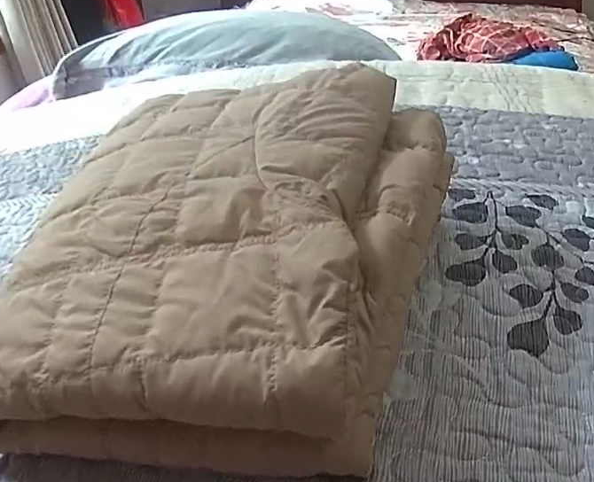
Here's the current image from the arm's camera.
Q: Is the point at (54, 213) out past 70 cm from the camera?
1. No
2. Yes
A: 1.
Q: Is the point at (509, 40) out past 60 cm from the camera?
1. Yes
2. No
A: 1.
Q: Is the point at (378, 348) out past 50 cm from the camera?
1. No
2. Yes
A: 1.
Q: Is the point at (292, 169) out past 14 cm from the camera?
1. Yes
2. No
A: 1.
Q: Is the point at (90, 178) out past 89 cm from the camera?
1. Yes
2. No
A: 2.
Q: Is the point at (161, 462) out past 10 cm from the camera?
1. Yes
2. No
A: 1.
